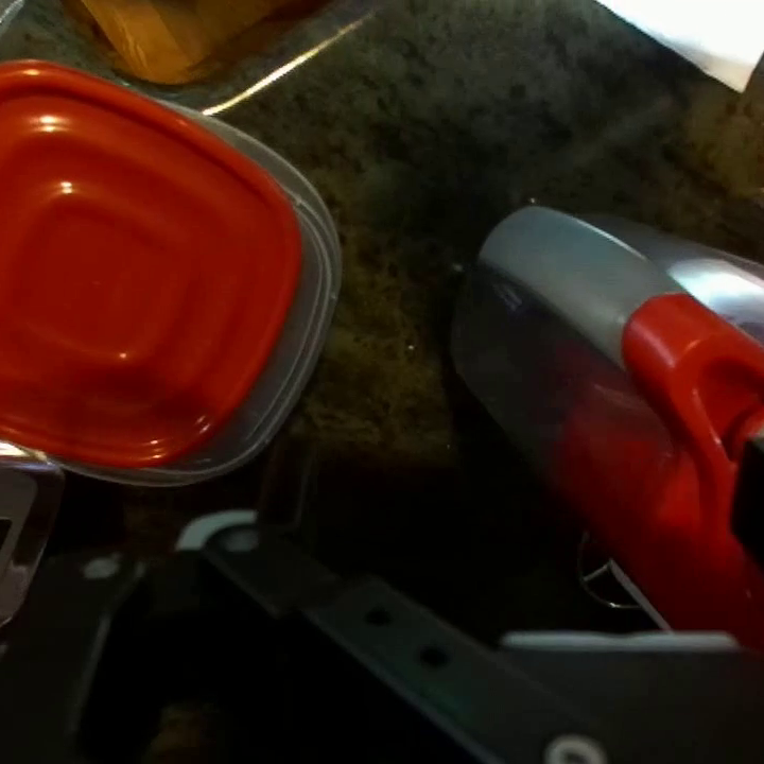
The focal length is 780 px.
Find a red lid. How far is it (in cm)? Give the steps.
Position in the image: (84, 272)
Edge pixels: (9, 440), (155, 103)
Size in the image = √((155 − 9)² + (440 − 103)²) = 367 px
Actual size ≈ 15.3 cm
Depth = focal length × actual size / size in the image = 780 × 15.3 / 367 = 32.5 cm
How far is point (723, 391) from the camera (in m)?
0.24
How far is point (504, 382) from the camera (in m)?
0.38
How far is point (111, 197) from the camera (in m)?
0.31
